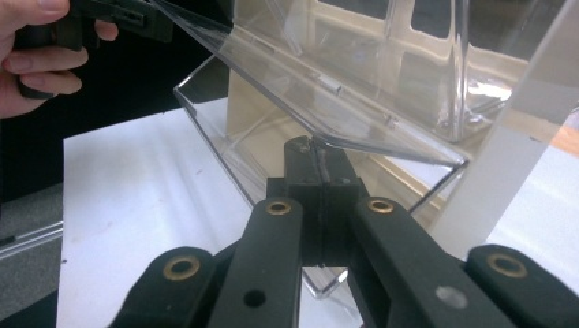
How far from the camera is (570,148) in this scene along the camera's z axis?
0.34 meters

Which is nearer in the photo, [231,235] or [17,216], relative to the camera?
[231,235]

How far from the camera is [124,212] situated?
0.28m

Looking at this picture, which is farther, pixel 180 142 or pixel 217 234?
pixel 180 142

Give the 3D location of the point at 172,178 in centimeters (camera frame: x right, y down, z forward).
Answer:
(-12.5, 1.6, 31.8)

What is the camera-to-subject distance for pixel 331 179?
0.09 meters

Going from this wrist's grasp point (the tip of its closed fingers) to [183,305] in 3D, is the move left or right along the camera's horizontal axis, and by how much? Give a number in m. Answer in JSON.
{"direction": "left", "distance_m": 0.026}

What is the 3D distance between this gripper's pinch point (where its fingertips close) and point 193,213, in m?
0.20

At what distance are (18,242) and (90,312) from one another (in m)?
1.29

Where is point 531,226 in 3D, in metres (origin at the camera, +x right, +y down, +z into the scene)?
(0.211, 0.054, 0.255)

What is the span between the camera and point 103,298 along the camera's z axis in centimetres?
21.7

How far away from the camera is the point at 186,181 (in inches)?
12.37

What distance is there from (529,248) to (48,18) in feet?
1.32

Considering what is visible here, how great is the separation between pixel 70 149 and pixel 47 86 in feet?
0.43

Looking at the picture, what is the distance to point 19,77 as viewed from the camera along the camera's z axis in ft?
0.82

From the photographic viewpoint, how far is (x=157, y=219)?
27.5 cm

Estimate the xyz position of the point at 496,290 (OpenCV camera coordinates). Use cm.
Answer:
(3.6, 2.2, 5.2)

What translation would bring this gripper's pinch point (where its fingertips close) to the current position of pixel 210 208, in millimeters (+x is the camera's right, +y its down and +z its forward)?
(-83, 36, 170)

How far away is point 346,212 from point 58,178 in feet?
4.70

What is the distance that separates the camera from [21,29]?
0.772 feet

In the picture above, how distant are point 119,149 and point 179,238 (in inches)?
6.84

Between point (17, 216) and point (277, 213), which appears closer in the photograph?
point (277, 213)

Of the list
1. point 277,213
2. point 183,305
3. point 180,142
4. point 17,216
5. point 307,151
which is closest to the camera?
point 183,305

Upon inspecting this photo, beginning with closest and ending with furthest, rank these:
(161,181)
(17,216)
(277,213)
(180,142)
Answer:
(277,213)
(161,181)
(180,142)
(17,216)

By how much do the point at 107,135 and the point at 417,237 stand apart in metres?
0.42

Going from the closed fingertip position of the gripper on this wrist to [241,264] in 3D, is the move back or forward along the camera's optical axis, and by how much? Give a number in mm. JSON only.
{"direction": "back", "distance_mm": 56}

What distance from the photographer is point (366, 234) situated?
0.219 feet
